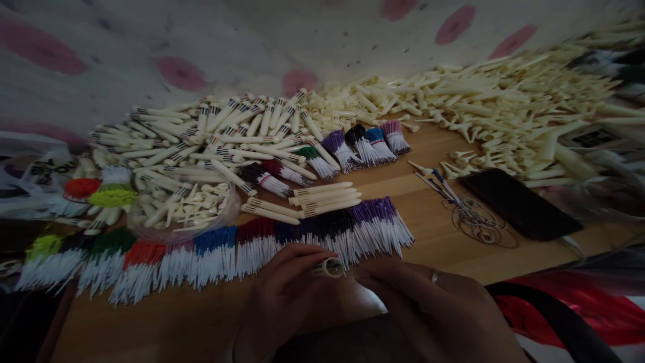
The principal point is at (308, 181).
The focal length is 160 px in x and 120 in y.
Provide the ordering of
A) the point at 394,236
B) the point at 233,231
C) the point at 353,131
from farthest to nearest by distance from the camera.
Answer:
the point at 353,131 > the point at 233,231 > the point at 394,236

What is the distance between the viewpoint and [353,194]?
0.296m

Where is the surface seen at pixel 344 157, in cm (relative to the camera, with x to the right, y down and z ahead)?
(7.3, -6.5, 32.1)

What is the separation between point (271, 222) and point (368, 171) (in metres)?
0.239

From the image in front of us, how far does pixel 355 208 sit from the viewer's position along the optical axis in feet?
0.948

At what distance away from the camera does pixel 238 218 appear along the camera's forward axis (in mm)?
312

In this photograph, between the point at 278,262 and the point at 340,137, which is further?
the point at 340,137

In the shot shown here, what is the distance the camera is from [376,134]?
34.2 cm

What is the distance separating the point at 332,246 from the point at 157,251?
31.4 centimetres

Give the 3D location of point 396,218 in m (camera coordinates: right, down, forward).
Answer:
(0.153, 0.083, 0.274)

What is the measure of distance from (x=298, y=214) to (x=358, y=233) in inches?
4.42

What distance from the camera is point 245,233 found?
11.30 inches

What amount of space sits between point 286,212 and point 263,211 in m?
0.045

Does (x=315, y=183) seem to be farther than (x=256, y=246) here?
Yes

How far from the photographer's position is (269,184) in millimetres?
307

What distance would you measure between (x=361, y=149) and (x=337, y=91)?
234 mm

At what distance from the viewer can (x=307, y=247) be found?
0.602ft

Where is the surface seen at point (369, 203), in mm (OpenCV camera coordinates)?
(109, 51, 285)

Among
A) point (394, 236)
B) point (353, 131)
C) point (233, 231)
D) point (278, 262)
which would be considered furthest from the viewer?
point (353, 131)

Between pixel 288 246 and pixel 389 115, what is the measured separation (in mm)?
496

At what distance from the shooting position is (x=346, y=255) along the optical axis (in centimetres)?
25.3

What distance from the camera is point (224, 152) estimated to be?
31.7cm

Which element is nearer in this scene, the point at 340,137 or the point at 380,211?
the point at 380,211
